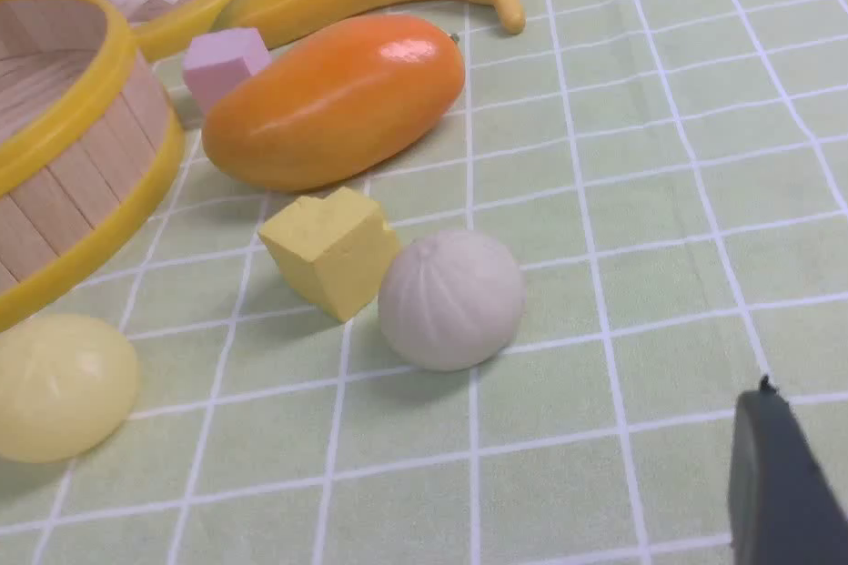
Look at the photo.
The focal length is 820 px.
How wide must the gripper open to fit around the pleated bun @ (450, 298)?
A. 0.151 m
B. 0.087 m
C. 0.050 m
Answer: C. 0.050 m
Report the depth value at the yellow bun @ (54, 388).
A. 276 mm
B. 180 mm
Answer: A. 276 mm
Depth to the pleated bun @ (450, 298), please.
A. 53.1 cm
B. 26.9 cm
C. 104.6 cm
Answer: B. 26.9 cm
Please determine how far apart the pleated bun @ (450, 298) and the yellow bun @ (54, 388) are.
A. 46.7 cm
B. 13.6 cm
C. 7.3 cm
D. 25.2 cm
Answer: B. 13.6 cm
